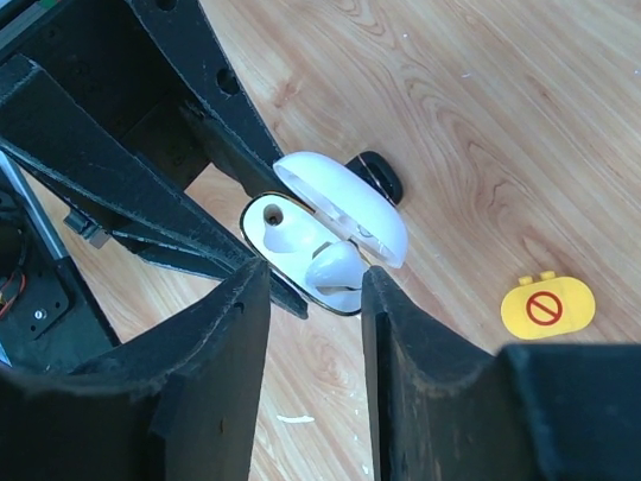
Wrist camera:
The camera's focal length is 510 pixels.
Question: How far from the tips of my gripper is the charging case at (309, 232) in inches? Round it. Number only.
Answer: 1

